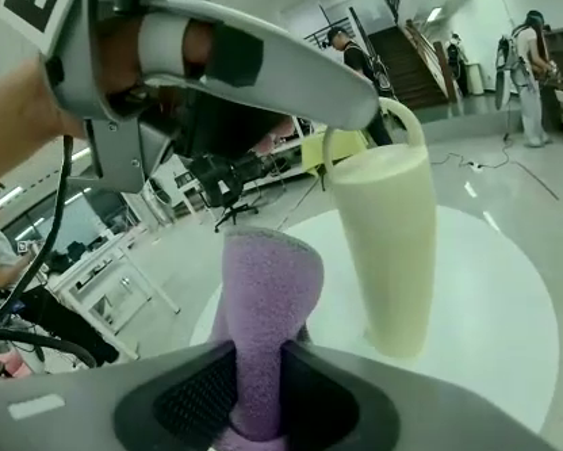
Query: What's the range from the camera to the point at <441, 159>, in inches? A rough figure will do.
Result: 83 inches
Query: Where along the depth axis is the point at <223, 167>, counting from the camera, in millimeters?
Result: 2555 millimeters
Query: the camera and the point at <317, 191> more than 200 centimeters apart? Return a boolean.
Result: true
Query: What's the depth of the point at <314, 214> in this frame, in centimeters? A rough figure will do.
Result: 218 centimeters
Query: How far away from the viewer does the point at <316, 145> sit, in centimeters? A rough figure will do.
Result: 230 centimeters
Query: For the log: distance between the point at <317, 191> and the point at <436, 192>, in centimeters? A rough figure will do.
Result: 143 centimeters
